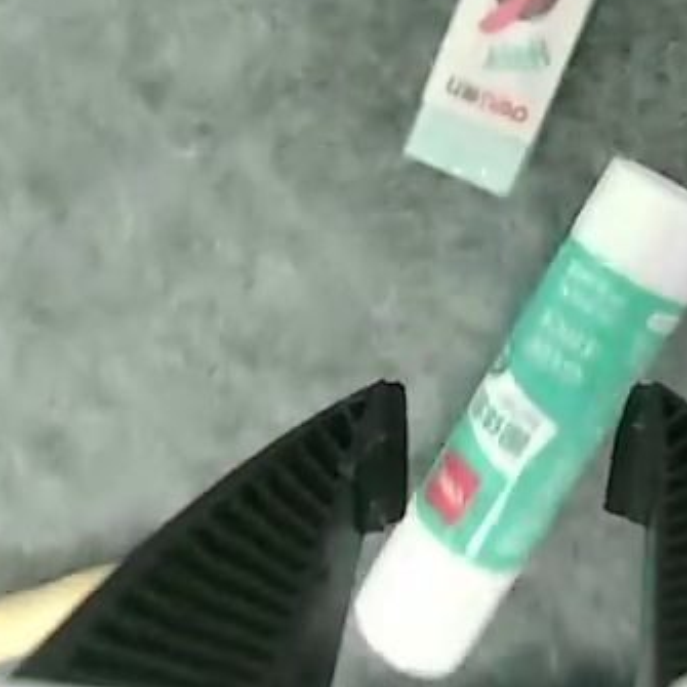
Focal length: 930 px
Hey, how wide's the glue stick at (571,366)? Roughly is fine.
The real-world width of the glue stick at (571,366) is close to 2 cm.
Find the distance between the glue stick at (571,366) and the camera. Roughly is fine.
The camera sees the glue stick at (571,366) at a depth of 13 cm.
